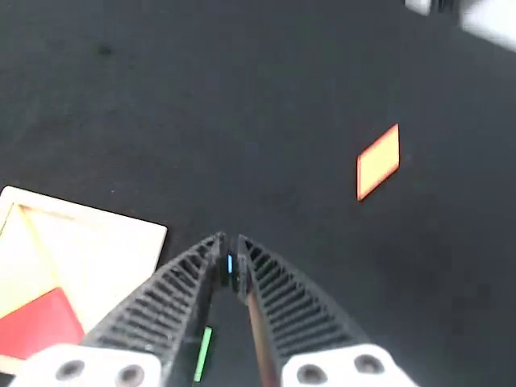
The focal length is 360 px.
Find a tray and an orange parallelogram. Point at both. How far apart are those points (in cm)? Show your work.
Tray: pixel (97, 243), depth ~ 26.8 cm
Orange parallelogram: pixel (378, 160), depth ~ 31.4 cm
Offset in the image plane ~ 23.0 cm
Depth offset = 31.4 - 26.8 = 4.6 cm
Distance = sqrt(offset in the image plane**2 + depth offset**2) = sqrt(23.0**2 + 4.6**2) = 23.5 cm
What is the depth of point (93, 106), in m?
0.289
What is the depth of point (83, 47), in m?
0.298
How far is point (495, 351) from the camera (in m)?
0.295
